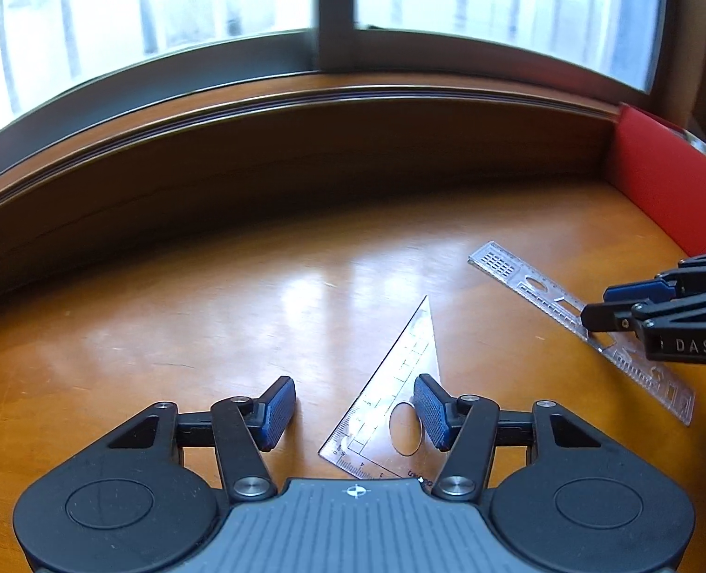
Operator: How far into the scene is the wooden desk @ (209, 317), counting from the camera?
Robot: 20.3 cm
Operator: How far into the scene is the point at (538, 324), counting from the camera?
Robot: 20.0 cm
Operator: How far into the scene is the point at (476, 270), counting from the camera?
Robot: 23.5 cm
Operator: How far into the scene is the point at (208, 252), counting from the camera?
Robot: 24.6 cm
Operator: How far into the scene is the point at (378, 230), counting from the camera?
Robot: 26.4 cm
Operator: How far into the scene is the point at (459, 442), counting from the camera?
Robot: 7.5 cm
